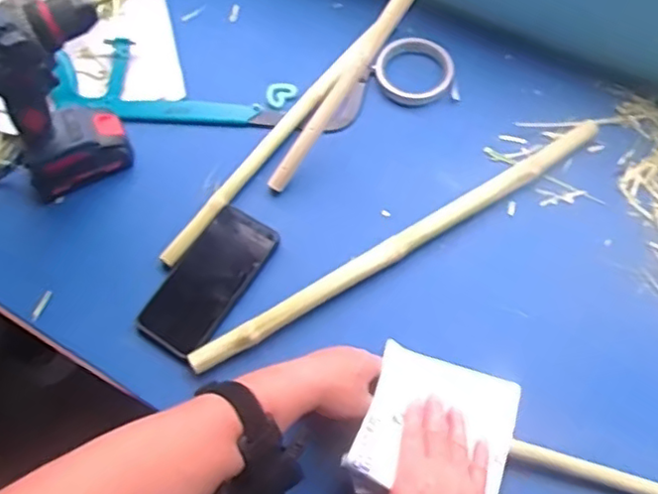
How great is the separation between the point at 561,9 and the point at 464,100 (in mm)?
181

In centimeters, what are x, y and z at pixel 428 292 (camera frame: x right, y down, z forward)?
(10.4, 4.7, 66.2)

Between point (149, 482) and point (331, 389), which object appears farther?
point (331, 389)

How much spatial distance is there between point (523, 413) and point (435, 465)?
132 mm

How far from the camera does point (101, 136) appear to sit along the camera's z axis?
713 mm

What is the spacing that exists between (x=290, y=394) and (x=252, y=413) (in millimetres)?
37

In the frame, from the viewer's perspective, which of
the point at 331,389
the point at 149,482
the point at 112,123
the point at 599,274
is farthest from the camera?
the point at 112,123

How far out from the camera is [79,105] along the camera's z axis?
734 mm

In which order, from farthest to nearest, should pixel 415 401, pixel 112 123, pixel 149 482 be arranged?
pixel 112 123, pixel 415 401, pixel 149 482

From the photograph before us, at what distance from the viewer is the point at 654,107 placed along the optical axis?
738 mm

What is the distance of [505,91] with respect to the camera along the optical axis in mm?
761

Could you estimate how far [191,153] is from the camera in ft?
2.526

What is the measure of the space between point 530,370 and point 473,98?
0.328 metres

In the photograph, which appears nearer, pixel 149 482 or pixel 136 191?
pixel 149 482

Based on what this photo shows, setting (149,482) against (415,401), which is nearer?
(149,482)

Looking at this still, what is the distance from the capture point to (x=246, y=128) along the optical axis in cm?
78.4

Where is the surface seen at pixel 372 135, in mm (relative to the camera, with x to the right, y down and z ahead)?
(51, -132, 752)

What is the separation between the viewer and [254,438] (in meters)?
0.478

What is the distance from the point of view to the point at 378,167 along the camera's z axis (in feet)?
2.413

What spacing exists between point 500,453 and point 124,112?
0.561 meters

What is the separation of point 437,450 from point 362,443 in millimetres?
65

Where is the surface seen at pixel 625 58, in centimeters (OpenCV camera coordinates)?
(38.5, -24.5, 82.5)

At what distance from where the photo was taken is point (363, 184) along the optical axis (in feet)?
2.403
